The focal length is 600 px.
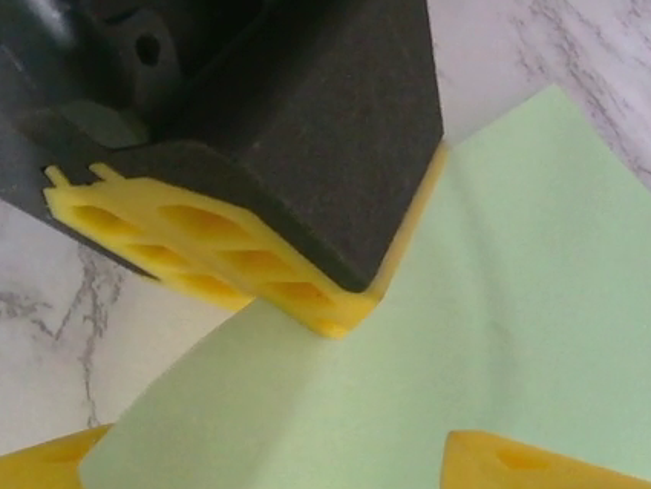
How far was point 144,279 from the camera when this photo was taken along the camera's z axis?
5.17 inches

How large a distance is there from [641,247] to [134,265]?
0.16m

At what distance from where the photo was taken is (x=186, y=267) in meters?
0.10

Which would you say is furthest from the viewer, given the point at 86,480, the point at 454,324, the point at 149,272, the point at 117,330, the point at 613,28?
the point at 613,28

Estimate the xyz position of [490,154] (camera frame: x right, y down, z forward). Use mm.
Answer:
(51, -28, 189)

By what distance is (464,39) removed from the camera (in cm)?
20.9

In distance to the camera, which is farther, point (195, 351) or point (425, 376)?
point (425, 376)

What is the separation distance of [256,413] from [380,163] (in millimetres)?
60

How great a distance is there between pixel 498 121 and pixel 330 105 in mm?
138

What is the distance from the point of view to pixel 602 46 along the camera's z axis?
23.9cm

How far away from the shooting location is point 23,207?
0.283ft

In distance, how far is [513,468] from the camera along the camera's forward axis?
7.8cm

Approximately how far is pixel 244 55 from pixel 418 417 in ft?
0.32

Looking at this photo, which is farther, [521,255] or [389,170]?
[521,255]

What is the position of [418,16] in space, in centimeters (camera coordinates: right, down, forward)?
(1.4, -3.5, 9.2)

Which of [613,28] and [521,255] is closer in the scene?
[521,255]

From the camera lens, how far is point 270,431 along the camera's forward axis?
11.8 centimetres

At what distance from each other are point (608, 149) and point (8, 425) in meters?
0.20

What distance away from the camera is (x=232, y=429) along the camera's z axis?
11.7 centimetres

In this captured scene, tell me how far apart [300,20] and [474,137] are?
12.6 cm

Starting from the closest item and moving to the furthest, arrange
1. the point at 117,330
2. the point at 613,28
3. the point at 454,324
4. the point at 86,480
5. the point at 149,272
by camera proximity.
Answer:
the point at 86,480 < the point at 149,272 < the point at 117,330 < the point at 454,324 < the point at 613,28

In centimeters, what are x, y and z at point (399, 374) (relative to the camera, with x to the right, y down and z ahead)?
(1.7, 3.0, 14.0)

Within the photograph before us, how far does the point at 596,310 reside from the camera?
0.581 feet
